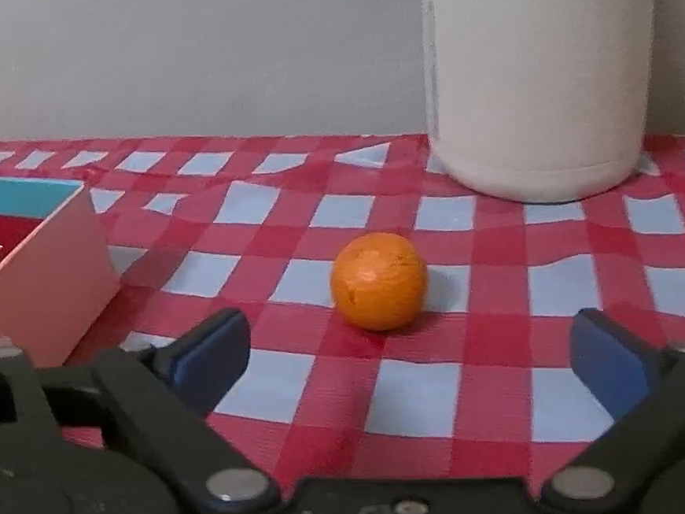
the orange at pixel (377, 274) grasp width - 3.7 cm
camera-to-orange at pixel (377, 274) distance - 21.4 cm
